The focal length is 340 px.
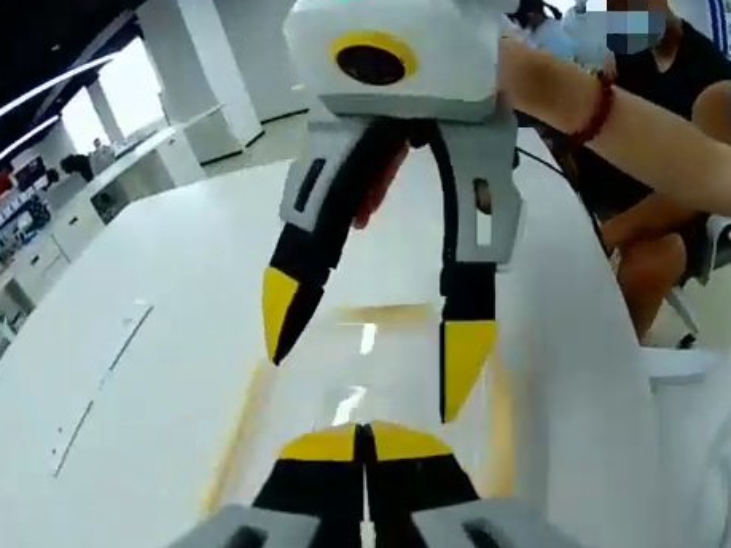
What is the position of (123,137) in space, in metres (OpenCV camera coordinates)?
(-3.962, -2.216, 4.127)

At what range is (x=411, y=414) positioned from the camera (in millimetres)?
217

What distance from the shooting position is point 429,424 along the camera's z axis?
20.8 cm

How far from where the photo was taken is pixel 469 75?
90 millimetres

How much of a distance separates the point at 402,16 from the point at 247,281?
1.164 feet

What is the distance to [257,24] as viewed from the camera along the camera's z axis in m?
3.285

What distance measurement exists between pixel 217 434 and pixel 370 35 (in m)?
0.282

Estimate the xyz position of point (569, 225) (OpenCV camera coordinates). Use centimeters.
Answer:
(22.0, -5.1, 31.3)

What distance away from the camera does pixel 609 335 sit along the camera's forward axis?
21.0cm

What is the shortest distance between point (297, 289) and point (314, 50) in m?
0.099

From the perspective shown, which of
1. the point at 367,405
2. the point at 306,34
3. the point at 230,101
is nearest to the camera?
the point at 306,34

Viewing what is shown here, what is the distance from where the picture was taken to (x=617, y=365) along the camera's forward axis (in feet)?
0.624

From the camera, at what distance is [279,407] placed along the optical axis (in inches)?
9.67

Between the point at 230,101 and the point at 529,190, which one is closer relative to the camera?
the point at 529,190

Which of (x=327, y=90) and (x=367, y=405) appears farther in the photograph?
(x=367, y=405)

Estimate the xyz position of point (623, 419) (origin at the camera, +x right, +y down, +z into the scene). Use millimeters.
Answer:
(174, 99, 161)

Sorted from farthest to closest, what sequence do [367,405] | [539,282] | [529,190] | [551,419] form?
1. [529,190]
2. [539,282]
3. [367,405]
4. [551,419]

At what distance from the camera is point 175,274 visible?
44.5 centimetres

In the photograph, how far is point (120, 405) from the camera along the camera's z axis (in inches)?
10.82

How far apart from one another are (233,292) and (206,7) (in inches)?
166.45

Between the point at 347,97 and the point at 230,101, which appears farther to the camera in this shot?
the point at 230,101

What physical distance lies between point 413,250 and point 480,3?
0.913ft

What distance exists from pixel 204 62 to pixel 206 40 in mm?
312
